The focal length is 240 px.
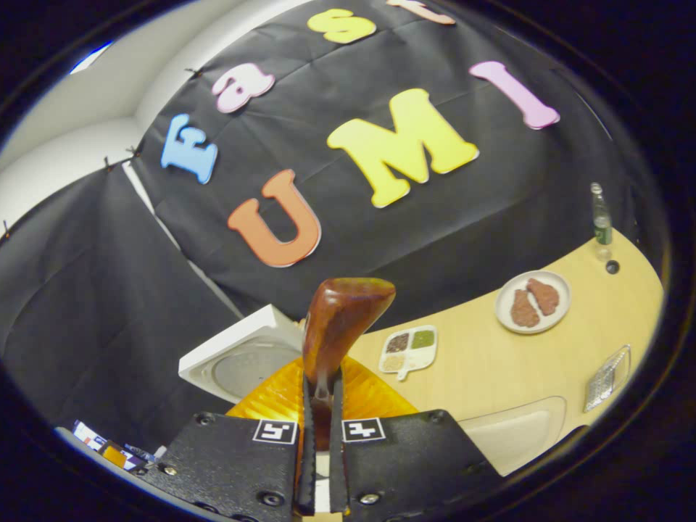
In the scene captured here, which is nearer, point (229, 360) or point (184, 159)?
point (229, 360)

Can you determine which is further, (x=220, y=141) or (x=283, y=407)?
(x=220, y=141)

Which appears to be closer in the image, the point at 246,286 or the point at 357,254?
the point at 357,254

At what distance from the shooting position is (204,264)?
79.5 centimetres

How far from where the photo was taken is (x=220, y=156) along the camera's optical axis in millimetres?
657

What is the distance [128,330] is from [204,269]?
1.589 feet

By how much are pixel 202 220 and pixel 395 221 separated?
2.247 feet

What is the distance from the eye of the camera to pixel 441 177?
589 millimetres

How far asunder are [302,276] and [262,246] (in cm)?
18.6

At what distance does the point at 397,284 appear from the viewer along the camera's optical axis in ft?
2.418

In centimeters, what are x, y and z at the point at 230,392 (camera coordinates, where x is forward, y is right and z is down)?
(29.2, -18.5, 24.8)

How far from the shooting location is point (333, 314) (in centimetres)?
8.8

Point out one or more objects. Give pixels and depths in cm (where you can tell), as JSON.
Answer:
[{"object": "lid", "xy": [241, 359], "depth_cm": 27.8}, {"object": "pale board", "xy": [512, 431]}, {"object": "green bottle", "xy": [599, 217]}, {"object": "spoon", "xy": [338, 325], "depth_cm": 9.1}, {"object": "clear tray", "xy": [607, 377]}, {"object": "small sectioned dish", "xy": [409, 350], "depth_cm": 57.5}]

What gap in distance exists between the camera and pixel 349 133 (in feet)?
1.966

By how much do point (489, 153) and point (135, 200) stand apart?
3.992 ft

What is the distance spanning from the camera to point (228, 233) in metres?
0.760

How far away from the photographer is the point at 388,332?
2.321 ft

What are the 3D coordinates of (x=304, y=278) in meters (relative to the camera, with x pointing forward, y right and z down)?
(0.793, -0.147, 0.067)
